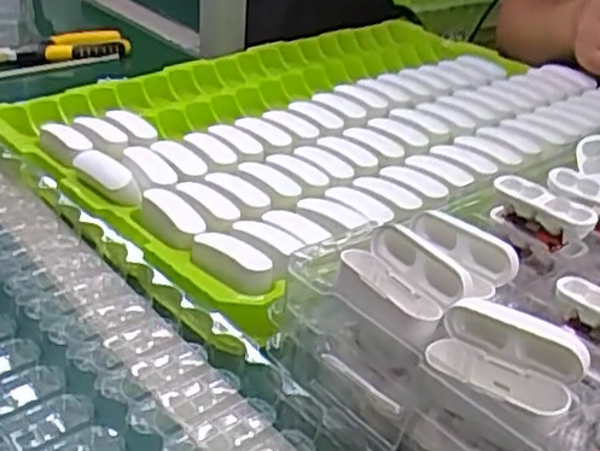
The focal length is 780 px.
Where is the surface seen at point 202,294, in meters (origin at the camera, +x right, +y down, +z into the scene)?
(-0.062, 0.044, 0.490)

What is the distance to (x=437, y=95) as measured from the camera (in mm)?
754

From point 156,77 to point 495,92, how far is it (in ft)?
1.135

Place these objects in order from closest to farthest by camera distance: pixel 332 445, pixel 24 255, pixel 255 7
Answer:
pixel 332 445 < pixel 24 255 < pixel 255 7

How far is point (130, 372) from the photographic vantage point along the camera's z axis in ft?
1.435

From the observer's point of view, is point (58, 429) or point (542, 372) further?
point (58, 429)

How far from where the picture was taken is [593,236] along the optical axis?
1.453ft

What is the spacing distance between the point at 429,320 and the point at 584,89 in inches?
21.19

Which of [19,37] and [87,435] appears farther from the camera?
[19,37]

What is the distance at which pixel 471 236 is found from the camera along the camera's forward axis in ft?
1.357

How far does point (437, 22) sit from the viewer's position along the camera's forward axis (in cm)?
124.0

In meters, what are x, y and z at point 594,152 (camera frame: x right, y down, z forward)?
(0.187, -0.046, 0.498)

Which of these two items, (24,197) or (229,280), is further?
(24,197)

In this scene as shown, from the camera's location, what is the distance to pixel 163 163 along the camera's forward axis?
24.41 inches

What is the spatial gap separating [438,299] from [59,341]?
22.8cm

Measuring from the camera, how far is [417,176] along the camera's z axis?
62.5 cm

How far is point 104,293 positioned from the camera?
1.671 ft

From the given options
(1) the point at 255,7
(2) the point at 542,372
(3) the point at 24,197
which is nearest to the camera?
(2) the point at 542,372

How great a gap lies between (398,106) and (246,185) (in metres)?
0.203

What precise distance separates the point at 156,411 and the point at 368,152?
0.316 meters

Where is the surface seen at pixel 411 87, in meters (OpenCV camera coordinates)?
(0.109, -0.135, 0.769)

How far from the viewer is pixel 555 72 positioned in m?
0.838

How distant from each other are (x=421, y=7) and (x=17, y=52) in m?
0.610
